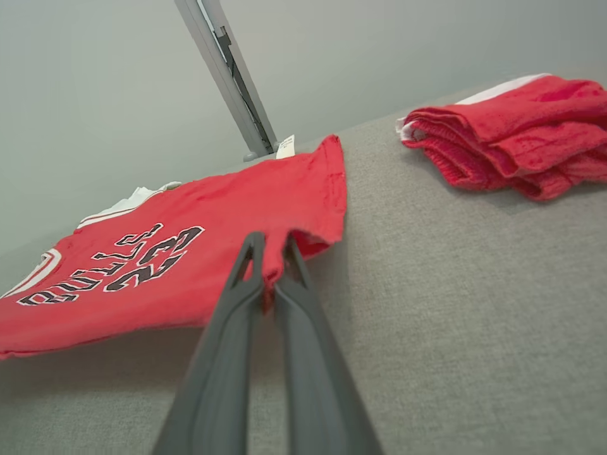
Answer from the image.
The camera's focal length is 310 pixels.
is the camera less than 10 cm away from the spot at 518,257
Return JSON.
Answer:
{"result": false}
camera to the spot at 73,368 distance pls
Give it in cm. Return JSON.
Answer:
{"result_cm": 24.0}
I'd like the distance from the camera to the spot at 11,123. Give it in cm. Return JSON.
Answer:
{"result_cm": 63.7}
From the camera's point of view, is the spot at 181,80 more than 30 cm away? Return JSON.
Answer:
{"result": true}
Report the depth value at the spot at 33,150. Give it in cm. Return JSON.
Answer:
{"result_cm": 68.1}
